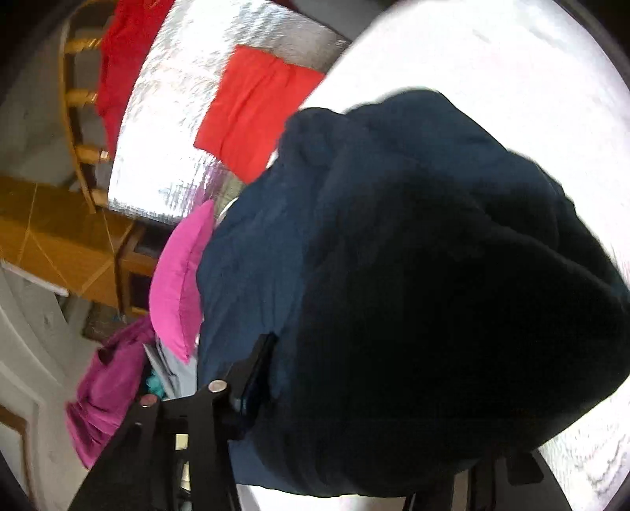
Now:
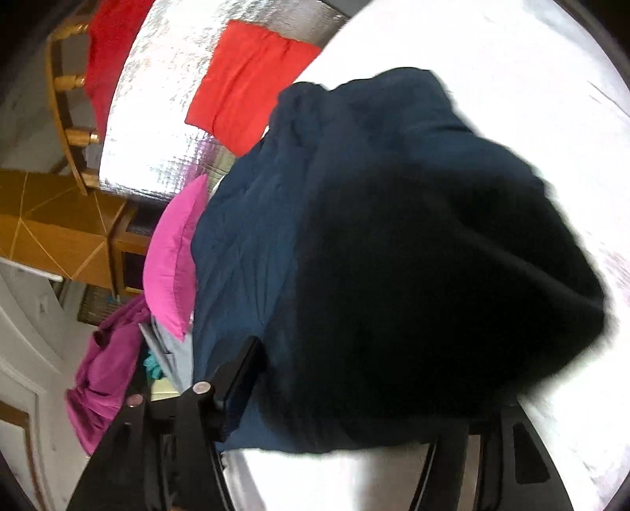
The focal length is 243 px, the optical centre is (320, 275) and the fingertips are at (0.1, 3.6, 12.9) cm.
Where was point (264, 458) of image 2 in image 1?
[267, 492]
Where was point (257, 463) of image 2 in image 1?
[260, 493]
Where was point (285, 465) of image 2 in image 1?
[288, 496]
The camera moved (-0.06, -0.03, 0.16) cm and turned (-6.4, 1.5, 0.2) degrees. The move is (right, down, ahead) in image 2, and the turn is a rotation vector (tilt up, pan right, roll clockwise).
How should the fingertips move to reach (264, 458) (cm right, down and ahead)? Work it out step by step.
In image 1: (267, 492)
Lens distortion: too large to triangulate
Estimated depth ≈ 22.0 cm
Right of the camera ≈ -6.5 cm
Down from the camera ≈ 21.5 cm
Offset = (right, down, depth) − fingertips = (-6.5, 21.5, 22.0) − (0.1, 3.6, 12.9) = (-6.6, 17.9, 9.1) cm
Between the fingers? no
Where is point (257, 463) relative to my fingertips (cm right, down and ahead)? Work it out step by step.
In image 1: (260, 493)
Lens distortion: too large to triangulate
Estimated depth ≈ 23.3 cm
Right of the camera ≈ -8.0 cm
Down from the camera ≈ 24.0 cm
Offset = (right, down, depth) − fingertips = (-8.0, 24.0, 23.3) − (0.1, 3.6, 12.9) = (-8.1, 20.4, 10.4) cm
Between the fingers? no
